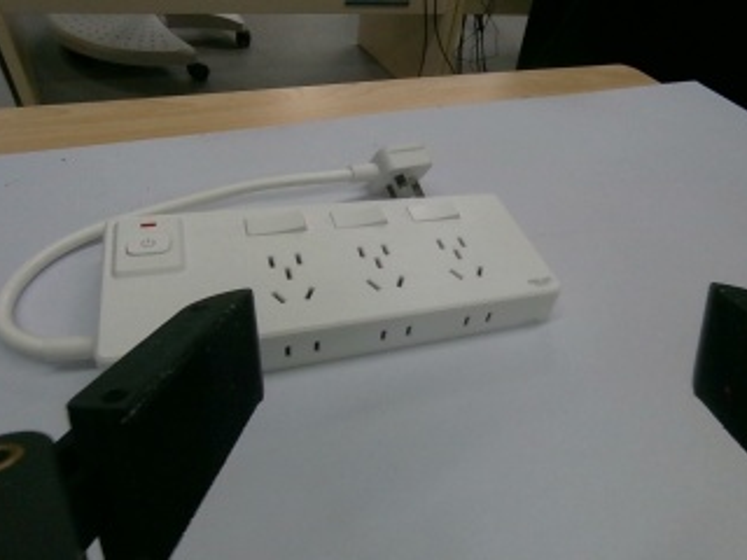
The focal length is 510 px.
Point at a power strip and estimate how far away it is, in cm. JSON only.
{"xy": [381, 274], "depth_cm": 24.9}
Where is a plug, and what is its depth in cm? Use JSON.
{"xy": [402, 162], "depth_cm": 31.1}
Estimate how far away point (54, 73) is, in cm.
156.6
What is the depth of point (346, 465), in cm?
20.3
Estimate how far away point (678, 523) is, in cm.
21.2
